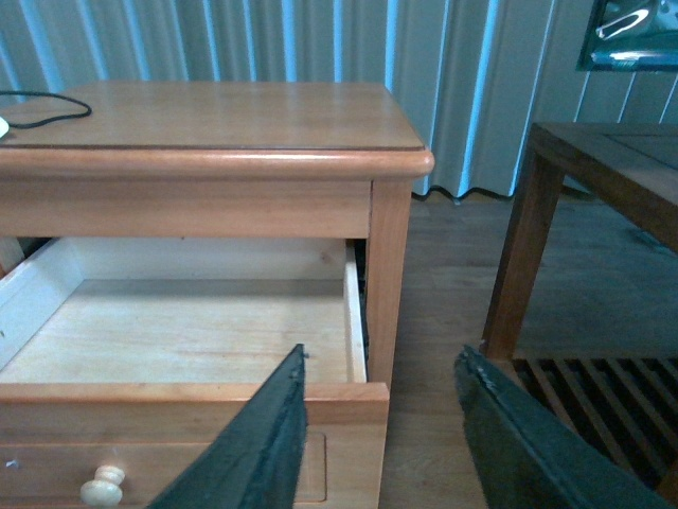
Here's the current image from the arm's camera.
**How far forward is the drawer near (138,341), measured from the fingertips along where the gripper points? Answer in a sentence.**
The forward distance from the fingertips along the gripper's axis to the drawer near (138,341) is 10.5 inches.

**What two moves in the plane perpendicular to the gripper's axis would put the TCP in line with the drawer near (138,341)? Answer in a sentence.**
To line the gripper up with the drawer near (138,341) in its own frame, it should move 8.8 inches to the left and 9.0 inches down.

